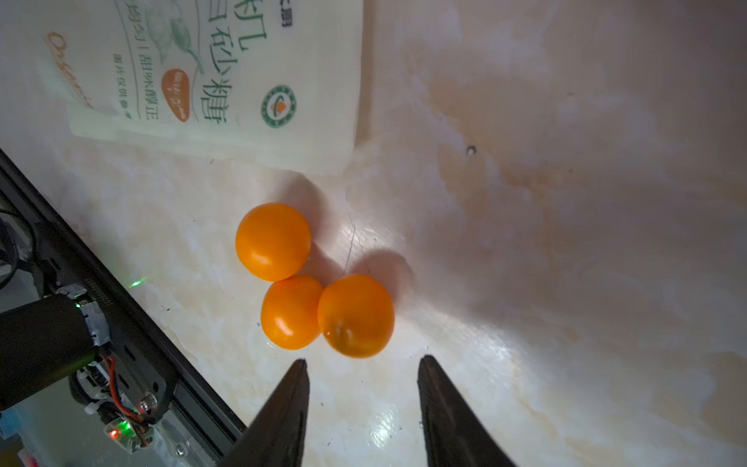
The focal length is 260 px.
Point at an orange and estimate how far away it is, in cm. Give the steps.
Position in the image: (273, 234)
Opposite edges: (246, 214), (301, 268)
Size in pixels = √((301 − 246)² + (268 − 214)²) = 77 px
True size ≈ 3.2 cm
Distance = focal length × true size ÷ size in pixels = 260 × 3.2 ÷ 77 = 10.8 cm
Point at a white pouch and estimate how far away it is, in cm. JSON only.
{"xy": [214, 78], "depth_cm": 12.7}
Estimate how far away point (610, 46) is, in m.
0.077
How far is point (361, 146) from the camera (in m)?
0.113
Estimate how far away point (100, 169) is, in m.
0.197
